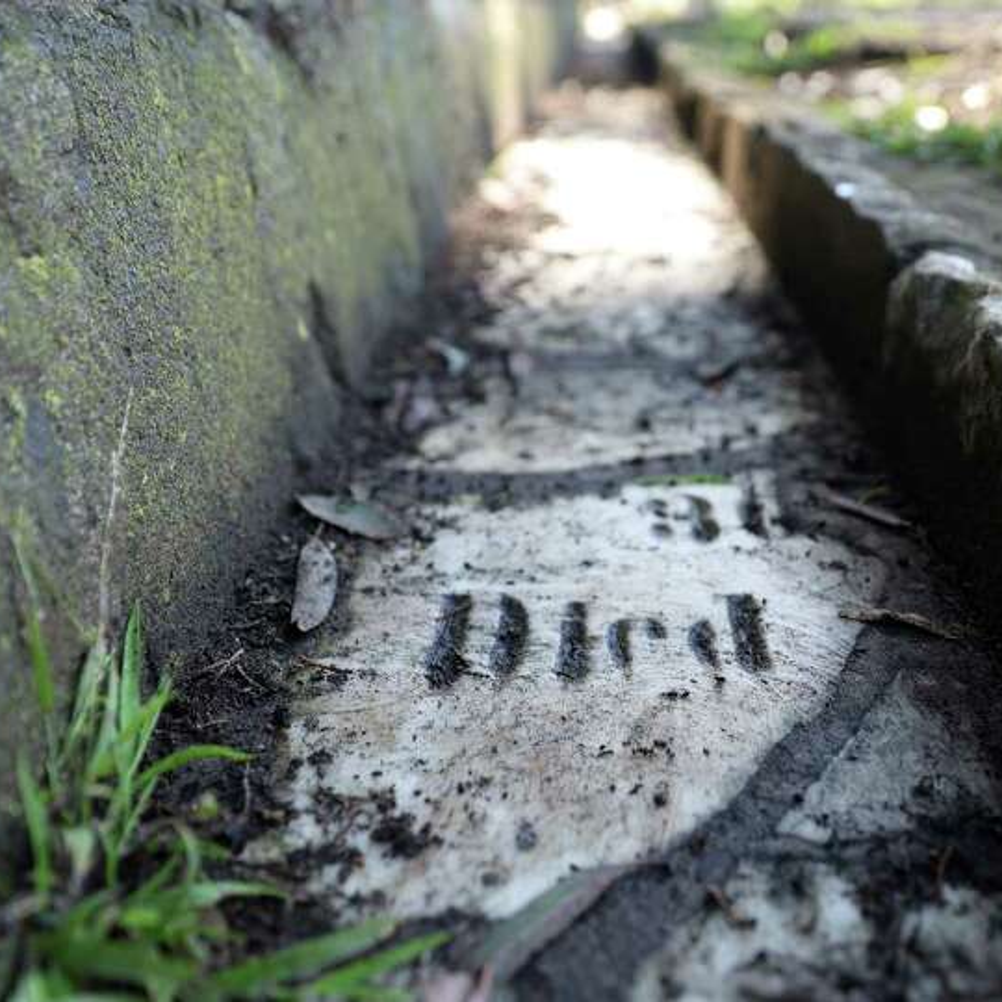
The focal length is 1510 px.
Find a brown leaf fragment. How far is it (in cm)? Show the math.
Pixel: (904, 620)
Edges: (841, 611), (969, 635)
Span in the image = sqrt((969 - 841)^2 + (635 - 611)^2) = 130 px
Real span ≈ 3.8 cm
Depth = focal length * real span / span in the image = 1510 * 3.8 / 130 = 44.1 cm
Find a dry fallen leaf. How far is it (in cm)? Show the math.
Pixel: (542, 921)
Edges: (481, 969), (631, 867)
Span in the image = sqrt((631 - 481)^2 + (969 - 867)^2) = 181 px
Real span ≈ 4.0 cm
Depth = focal length * real span / span in the image = 1510 * 4.0 / 181 = 33.4 cm
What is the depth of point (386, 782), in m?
0.376
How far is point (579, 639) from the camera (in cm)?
42.9
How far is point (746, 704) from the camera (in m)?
0.399
